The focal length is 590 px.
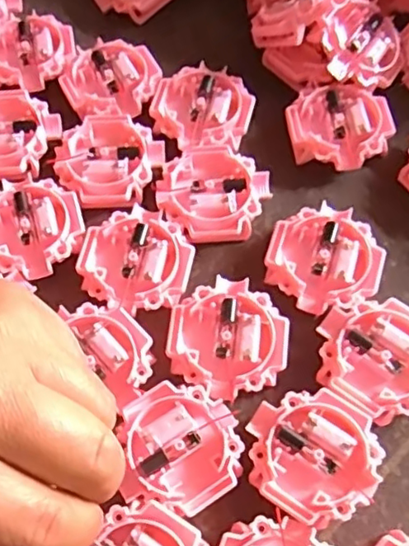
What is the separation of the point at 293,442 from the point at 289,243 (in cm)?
9.7

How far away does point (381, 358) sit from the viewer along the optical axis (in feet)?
0.853

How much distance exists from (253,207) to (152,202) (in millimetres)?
51

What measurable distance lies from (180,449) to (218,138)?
16.0cm

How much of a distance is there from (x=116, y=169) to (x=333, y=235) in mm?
112

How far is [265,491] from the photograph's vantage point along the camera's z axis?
23.2cm

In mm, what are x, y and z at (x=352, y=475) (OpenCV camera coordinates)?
(60, 85, 240)

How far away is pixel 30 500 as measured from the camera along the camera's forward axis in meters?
0.154

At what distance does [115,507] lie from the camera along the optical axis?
0.224 metres

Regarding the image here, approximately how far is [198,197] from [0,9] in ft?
0.577

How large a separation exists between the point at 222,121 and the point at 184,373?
138 millimetres

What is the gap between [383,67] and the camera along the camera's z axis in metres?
0.332

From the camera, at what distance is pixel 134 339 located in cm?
25.9

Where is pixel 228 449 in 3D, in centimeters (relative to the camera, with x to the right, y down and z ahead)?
(0.9, 7.4, 23.9)

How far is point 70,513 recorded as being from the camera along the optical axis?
16.2 centimetres

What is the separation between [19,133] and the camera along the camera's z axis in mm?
307

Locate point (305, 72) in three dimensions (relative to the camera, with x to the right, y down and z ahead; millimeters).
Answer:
(54, -108, 335)

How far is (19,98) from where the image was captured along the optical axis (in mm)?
319
